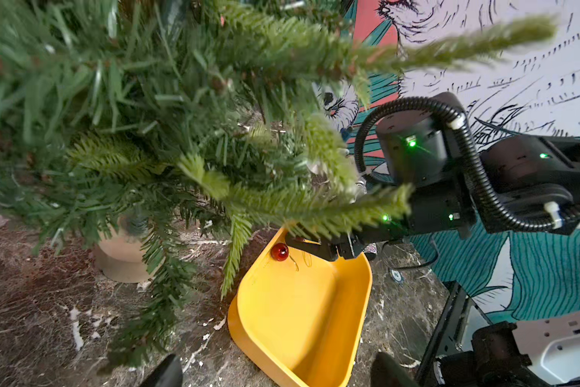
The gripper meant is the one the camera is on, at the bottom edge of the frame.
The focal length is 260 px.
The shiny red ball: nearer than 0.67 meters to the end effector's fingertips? Yes.
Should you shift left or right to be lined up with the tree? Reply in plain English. Pretty sure it's left.
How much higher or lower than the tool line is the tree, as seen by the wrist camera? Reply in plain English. 0.085 meters up in the wrist view.
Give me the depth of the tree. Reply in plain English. About 0.082 meters from the camera.
